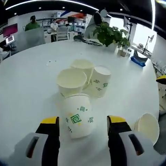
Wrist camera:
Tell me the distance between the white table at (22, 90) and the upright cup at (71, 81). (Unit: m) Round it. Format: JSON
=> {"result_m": 0.22}
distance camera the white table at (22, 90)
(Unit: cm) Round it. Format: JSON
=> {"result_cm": 21}
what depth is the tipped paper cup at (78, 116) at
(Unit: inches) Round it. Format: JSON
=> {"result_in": 5}
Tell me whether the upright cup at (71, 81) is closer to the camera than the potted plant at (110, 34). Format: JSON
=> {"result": true}
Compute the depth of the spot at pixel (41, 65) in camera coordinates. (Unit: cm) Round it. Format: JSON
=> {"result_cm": 35}
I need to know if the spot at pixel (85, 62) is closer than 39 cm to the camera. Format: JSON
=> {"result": true}
